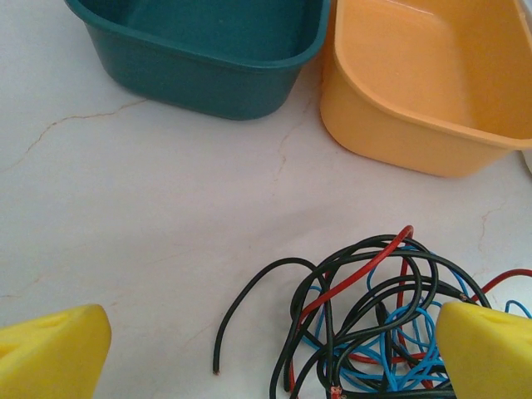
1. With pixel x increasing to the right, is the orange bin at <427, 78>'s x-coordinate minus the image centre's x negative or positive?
positive
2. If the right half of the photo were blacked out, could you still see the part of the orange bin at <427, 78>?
no
